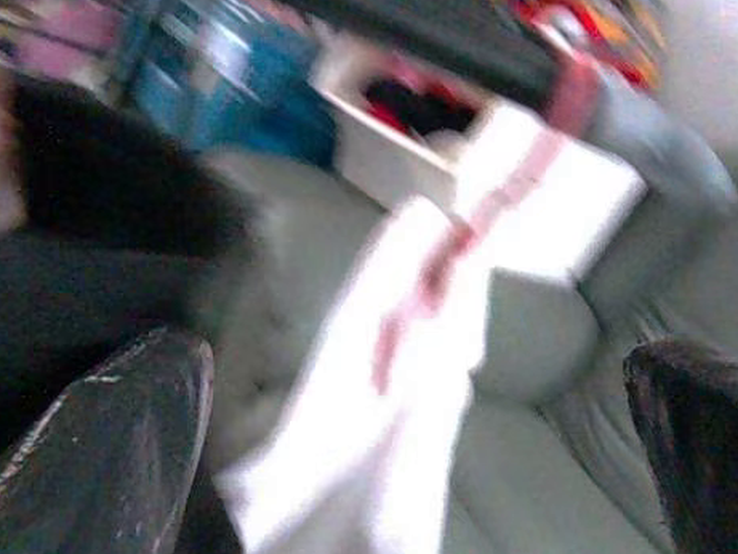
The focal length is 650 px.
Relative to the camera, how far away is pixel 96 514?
0.211 ft

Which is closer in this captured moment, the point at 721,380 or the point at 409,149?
the point at 721,380

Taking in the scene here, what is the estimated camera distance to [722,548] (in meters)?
0.08

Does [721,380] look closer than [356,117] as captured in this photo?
Yes

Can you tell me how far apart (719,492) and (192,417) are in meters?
0.07

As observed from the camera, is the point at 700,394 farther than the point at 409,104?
No

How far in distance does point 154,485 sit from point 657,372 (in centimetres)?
6.9

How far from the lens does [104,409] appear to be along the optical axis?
6.8 centimetres

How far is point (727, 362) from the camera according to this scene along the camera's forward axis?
8.4 centimetres

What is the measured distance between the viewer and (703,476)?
8.0cm

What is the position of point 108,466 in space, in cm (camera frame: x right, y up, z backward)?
(-2.8, -2.0, -6.8)

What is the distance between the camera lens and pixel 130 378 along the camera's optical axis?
0.238ft

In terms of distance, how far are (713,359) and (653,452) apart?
0.02m

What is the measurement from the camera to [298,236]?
80.8 centimetres

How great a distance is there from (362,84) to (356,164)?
4.76 inches

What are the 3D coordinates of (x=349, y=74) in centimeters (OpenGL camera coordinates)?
(-2.8, 29.3, -95.7)

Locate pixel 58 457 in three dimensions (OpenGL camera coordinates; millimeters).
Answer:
(-34, -20, -70)

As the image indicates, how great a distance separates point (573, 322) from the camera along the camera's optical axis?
90.7cm

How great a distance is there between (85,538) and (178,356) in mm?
25

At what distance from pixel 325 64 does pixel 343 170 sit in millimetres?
154

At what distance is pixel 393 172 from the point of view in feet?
2.94
